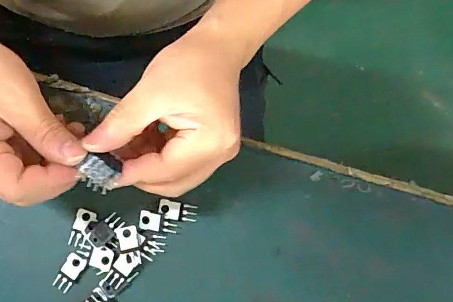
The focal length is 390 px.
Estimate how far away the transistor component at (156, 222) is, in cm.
31.6
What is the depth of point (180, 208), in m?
0.317
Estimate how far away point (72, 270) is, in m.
0.312
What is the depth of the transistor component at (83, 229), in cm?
31.8
